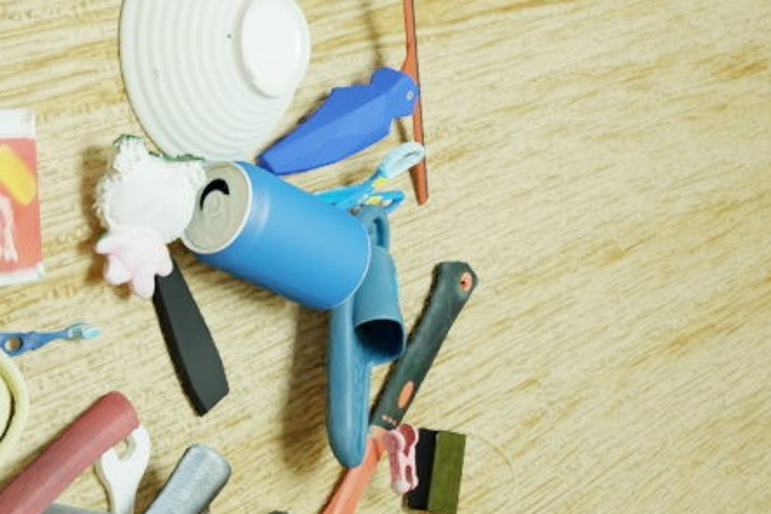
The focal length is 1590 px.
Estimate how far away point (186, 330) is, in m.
1.156
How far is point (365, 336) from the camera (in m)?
1.224
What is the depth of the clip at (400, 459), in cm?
130.7
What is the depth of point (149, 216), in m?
1.081
